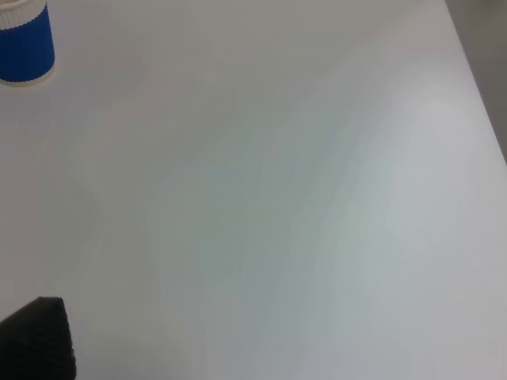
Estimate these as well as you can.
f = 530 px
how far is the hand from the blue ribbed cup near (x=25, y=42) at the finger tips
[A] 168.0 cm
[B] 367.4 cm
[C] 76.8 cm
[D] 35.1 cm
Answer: [D] 35.1 cm
